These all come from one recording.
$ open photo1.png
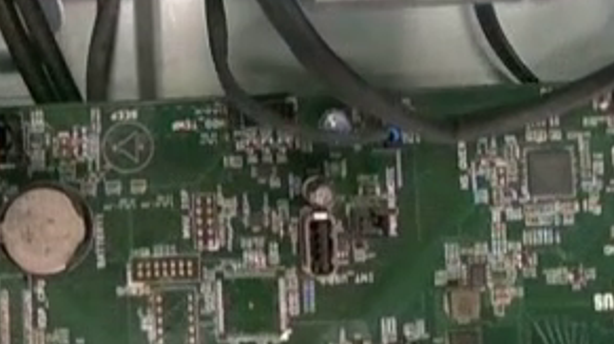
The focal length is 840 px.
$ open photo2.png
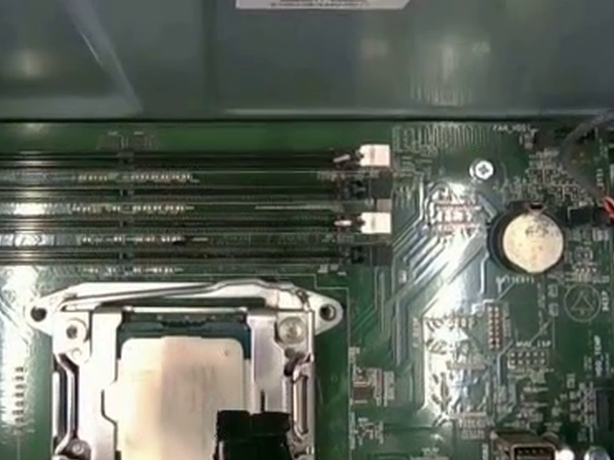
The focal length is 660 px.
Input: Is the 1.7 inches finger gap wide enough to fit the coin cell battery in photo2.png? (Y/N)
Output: Y.
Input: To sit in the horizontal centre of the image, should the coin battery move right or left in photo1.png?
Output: right
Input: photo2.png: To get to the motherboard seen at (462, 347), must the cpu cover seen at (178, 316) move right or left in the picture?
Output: right
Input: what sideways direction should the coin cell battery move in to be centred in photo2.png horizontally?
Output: left
